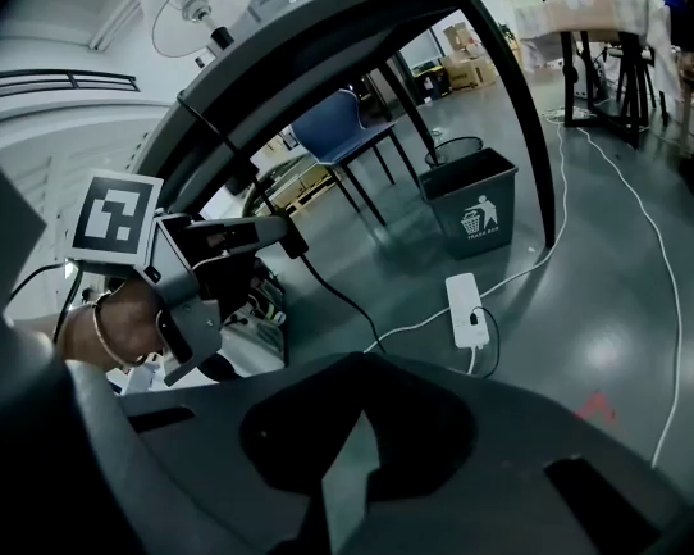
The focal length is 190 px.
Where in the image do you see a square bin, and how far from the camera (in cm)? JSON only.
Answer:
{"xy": [475, 200], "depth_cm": 42.6}

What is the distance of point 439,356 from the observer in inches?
19.74

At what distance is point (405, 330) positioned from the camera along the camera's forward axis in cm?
61.4

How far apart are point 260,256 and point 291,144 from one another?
6.218 feet

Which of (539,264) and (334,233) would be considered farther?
(334,233)

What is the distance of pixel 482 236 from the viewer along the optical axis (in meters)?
0.520

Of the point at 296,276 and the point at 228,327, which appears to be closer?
the point at 228,327

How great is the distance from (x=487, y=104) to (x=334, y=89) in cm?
207.9

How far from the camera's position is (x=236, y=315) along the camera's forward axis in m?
0.776

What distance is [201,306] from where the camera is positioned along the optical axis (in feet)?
0.459

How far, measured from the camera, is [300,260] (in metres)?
1.354

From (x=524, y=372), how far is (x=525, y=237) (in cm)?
44.2

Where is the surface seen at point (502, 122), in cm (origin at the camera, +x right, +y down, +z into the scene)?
(121.0, -119.7, 95.5)

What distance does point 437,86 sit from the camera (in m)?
2.158

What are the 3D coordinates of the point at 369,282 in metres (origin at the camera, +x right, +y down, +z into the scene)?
(0.097, 0.023, 0.836)

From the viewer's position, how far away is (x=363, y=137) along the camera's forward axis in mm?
846

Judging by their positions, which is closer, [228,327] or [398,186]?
[228,327]

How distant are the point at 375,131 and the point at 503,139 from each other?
0.901 meters
